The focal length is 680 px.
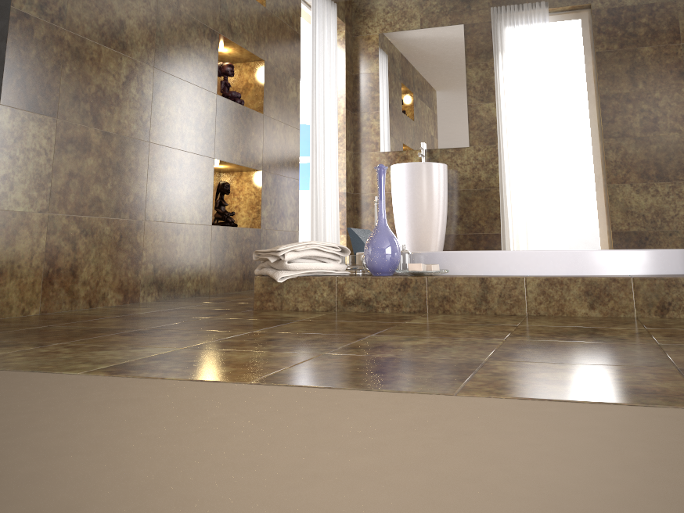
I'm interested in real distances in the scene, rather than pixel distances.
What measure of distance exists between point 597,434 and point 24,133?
7.26 ft

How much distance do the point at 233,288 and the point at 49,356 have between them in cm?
242

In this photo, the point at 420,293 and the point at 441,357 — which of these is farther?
the point at 420,293

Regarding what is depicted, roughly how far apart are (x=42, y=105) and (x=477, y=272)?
1.71 metres

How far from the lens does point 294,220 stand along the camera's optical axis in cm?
469

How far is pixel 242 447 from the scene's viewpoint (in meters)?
0.80

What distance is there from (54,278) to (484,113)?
3875mm

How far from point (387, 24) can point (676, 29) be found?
237 cm

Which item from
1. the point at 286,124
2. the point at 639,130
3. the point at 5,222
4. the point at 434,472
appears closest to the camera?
the point at 434,472

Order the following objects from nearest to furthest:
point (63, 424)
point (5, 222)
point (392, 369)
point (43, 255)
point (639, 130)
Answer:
point (63, 424)
point (392, 369)
point (5, 222)
point (43, 255)
point (639, 130)

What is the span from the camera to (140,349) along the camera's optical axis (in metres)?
1.59

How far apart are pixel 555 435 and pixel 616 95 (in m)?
4.95

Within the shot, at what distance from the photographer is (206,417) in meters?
0.94

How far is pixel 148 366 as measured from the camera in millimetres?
1344

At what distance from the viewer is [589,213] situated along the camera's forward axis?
767 centimetres

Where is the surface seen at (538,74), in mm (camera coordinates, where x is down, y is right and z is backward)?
(-1459, 1611, -5324)

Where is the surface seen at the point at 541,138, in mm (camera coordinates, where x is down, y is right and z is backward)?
(-930, 1605, -5352)

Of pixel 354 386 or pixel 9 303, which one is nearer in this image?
pixel 354 386

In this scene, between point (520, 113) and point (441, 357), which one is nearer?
point (441, 357)

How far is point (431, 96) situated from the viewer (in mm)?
5643

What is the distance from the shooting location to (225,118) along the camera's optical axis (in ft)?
12.3

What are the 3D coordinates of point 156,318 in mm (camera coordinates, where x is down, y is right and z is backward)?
(194, -606, -2333)

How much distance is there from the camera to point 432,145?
5647 millimetres
